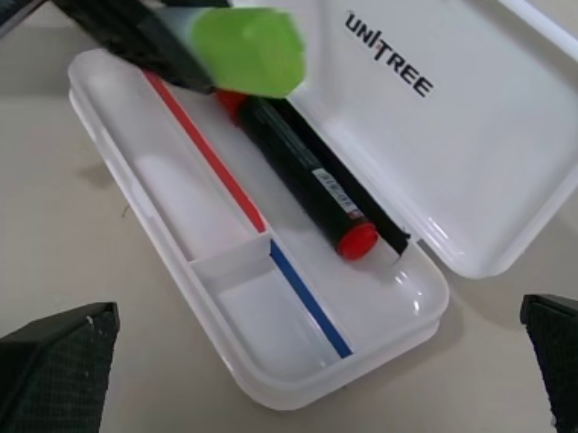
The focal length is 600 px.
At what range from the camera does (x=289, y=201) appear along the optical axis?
0.838ft

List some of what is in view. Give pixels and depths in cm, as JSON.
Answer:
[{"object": "pencil case", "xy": [466, 135], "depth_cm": 21.9}, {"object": "red marker", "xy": [315, 187], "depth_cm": 24.4}]

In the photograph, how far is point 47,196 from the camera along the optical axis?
0.25 m

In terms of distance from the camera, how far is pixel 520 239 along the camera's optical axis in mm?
201

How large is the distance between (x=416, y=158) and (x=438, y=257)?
4.0cm

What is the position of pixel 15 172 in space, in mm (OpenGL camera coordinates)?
(-119, 19, -261)

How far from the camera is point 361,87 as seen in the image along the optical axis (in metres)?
0.26

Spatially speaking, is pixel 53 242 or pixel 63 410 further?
pixel 53 242

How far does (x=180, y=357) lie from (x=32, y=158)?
4.81 inches

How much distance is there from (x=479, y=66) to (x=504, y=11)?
0.060 feet

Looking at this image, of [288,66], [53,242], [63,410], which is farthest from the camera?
[53,242]

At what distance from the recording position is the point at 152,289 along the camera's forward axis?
22.7 centimetres

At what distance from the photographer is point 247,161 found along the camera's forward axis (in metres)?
0.27

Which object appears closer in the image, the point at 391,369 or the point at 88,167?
the point at 391,369

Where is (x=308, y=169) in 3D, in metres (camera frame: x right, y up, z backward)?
(0.008, 0.019, -0.249)

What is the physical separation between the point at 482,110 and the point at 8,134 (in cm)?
20.6

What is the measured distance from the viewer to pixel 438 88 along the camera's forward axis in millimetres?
226

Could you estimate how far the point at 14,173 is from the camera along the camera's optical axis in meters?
0.26
